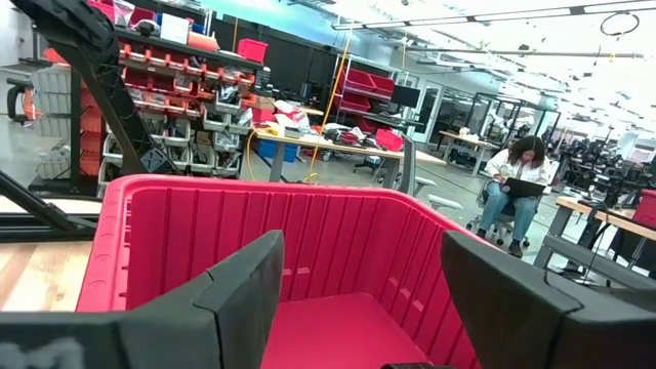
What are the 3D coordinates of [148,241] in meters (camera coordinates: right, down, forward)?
(-0.208, 0.064, 0.379)

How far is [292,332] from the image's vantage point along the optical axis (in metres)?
0.472

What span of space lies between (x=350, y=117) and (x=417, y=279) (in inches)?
161.74

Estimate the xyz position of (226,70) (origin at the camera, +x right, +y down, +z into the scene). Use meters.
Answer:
(-0.616, -0.691, 1.973)

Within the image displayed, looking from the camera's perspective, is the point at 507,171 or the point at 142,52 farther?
the point at 507,171

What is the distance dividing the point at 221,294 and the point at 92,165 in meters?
2.500

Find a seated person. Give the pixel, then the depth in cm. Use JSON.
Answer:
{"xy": [518, 175], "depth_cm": 305.7}

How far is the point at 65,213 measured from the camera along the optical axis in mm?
545

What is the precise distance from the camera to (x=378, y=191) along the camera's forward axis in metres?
0.543

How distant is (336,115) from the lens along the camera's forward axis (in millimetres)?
4419

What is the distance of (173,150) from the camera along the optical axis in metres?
2.032

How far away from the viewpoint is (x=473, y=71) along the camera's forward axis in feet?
17.154

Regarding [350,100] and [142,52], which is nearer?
[142,52]

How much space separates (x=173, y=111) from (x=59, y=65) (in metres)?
0.777

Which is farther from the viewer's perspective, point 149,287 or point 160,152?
point 160,152

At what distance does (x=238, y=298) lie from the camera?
0.222 feet

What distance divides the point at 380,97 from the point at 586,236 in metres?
2.956

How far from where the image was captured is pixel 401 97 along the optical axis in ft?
15.029
